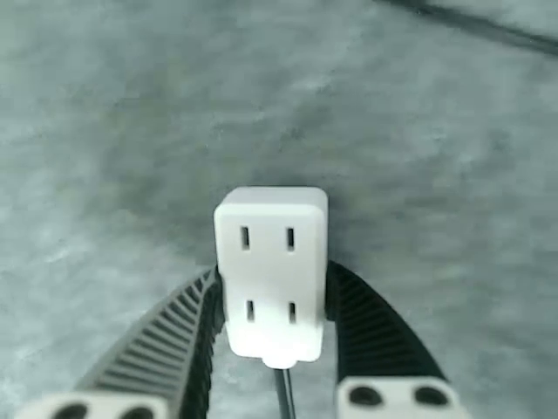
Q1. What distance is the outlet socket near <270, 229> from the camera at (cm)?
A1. 10.4

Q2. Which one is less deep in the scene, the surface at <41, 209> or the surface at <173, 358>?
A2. surface at <173, 358>

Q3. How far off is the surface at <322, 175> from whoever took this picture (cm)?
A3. 11.9

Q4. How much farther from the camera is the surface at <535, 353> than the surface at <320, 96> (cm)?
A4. 2.0

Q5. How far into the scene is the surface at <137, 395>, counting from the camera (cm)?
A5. 7.6

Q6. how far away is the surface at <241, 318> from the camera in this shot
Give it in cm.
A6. 11.5

